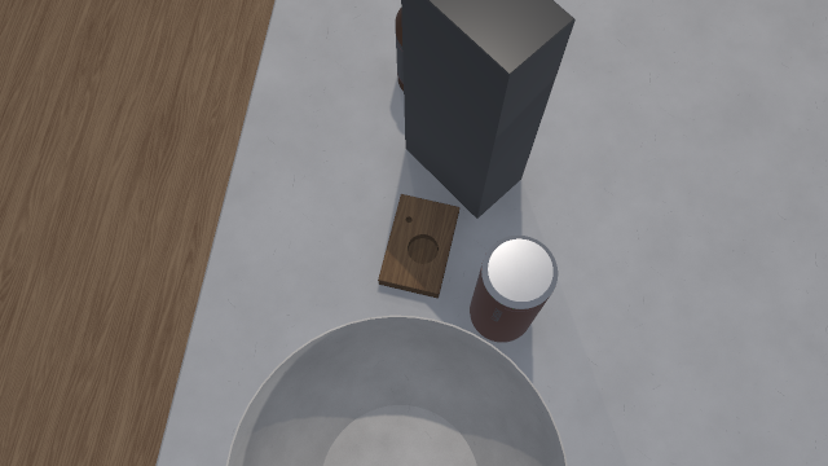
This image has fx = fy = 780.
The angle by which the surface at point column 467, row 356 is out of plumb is 16 deg.
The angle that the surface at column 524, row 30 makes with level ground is 0 deg.
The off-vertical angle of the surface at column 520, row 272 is 90 deg.
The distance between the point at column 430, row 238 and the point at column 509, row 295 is 16 centimetres.
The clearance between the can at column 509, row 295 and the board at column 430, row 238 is 3 centimetres.
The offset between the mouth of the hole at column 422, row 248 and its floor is 1 centimetre.
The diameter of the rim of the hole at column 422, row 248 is 3 centimetres.
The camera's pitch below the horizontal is 72 deg.
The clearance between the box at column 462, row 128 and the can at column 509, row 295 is 6 centimetres.
